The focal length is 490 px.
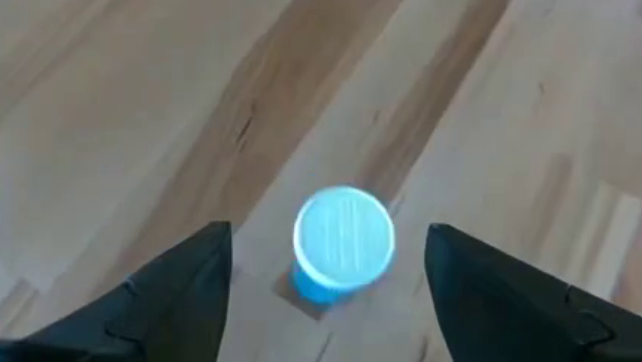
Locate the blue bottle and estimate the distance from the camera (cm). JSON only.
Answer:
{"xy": [344, 244], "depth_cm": 12.5}

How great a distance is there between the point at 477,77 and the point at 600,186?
0.07 metres

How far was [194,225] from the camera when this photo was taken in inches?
7.50

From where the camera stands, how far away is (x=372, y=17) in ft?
0.76

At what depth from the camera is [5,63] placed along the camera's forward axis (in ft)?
0.68

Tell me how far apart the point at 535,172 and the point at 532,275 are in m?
0.14

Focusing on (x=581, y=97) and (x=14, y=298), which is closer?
(x=14, y=298)

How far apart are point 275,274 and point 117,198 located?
0.07m

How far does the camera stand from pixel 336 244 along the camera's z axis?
12.5cm

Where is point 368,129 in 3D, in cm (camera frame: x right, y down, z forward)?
(2.0, -2.2, 21.1)

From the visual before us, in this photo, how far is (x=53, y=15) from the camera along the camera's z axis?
21.7 cm

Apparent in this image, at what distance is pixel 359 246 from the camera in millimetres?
125

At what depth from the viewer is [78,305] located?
0.579 feet

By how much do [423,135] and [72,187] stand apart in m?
0.15

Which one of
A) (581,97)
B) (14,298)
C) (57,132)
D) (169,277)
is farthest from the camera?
(581,97)

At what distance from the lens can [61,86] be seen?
0.21m

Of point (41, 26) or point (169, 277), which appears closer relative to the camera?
point (169, 277)

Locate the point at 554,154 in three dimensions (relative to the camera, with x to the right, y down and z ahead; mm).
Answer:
(101, -11, 214)
